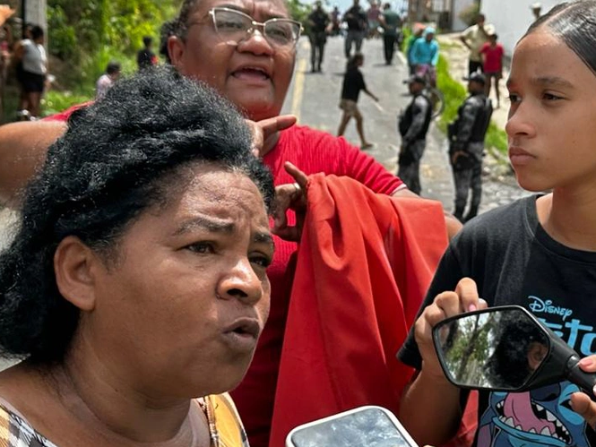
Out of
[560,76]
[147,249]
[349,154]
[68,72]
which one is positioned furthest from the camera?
[68,72]

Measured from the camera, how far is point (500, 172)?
18.6 metres

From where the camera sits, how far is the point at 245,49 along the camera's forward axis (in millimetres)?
2727

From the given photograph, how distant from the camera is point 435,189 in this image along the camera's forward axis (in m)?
17.3

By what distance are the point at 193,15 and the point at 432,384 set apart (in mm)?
1316

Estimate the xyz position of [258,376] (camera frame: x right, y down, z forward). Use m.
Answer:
(-0.10, 0.38, 2.44)

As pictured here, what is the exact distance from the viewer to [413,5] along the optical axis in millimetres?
53970

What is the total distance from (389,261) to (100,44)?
22708mm

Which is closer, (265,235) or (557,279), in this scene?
(265,235)

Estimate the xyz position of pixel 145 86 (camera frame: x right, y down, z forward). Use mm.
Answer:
(-257, -230, 1681)

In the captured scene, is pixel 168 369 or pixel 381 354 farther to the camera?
pixel 381 354

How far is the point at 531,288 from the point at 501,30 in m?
31.8

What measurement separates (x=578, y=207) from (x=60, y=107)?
18.6 m

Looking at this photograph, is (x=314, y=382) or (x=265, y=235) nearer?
(x=265, y=235)

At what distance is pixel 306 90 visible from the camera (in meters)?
27.6

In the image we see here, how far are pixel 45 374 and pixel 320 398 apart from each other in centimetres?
84

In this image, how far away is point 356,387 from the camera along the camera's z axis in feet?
7.47

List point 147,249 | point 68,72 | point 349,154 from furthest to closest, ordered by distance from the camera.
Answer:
point 68,72
point 349,154
point 147,249

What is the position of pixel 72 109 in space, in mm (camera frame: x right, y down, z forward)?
(-487, -244, 2145)

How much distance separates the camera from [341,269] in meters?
2.30

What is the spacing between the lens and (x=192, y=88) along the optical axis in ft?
5.65

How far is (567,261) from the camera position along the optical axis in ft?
6.67

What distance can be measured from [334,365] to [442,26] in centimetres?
4784
